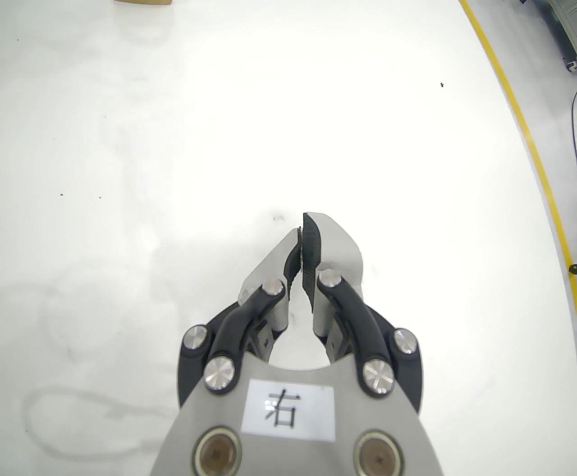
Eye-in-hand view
> The surface at (147, 393) and the surface at (67, 146): distance in inches?
7
> What's the depth of the surface at (465, 37) in this frame in inches?
8
> I need to know which of the surface at (147, 393) and the surface at (350, 13) is farther from the camera.
surface at (350, 13)
> Estimate depth: the surface at (294, 326). In inches, please.
6
